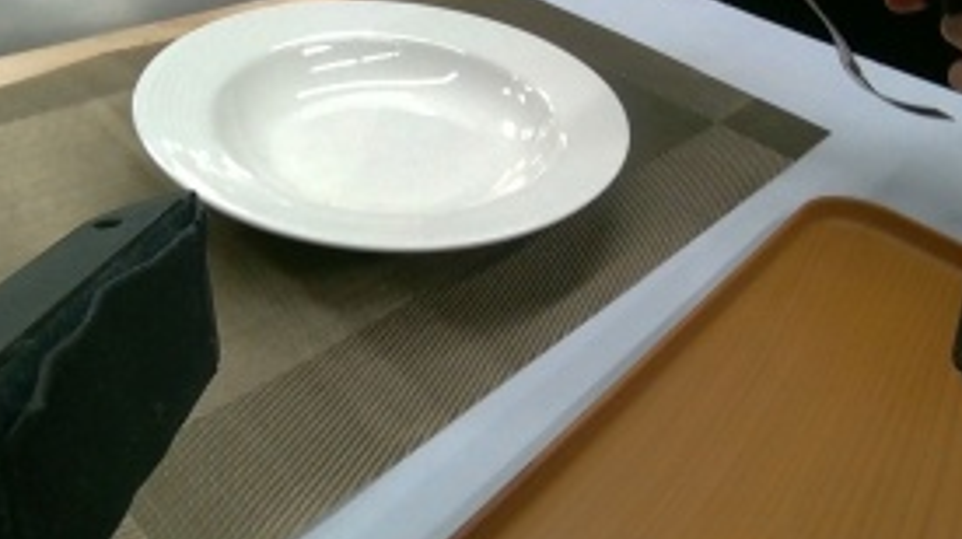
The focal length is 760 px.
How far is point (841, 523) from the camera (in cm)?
22.9
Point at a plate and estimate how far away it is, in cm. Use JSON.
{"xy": [372, 124], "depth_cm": 37.5}
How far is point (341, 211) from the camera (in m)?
0.28
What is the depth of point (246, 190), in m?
0.28
